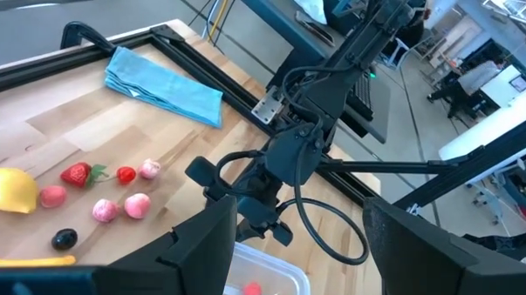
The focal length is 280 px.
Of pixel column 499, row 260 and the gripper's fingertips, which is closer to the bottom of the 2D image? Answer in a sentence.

Pixel column 499, row 260 is nearer the bottom of the 2D image than the gripper's fingertips.

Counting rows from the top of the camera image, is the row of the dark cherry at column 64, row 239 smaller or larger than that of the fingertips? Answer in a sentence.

The row number is larger for the dark cherry at column 64, row 239.

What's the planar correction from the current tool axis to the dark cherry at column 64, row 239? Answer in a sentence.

The gripper should go 0.247m to the left and 0.137m down.

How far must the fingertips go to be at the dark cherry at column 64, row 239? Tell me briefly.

My estimate: 0.327m.

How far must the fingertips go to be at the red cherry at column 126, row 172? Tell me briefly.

My estimate: 0.369m.

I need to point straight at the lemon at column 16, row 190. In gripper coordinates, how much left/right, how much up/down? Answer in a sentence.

The alignment correction needed for the lemon at column 16, row 190 in the end effector's frame is 0.291m to the left and 0.079m down.

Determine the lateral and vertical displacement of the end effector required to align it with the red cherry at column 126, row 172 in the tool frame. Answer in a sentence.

The in-plane displacement from the gripper axis to the red cherry at column 126, row 172 amounts to 0.224m to the left and 0.100m down.

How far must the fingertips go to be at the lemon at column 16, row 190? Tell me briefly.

My estimate: 0.349m.

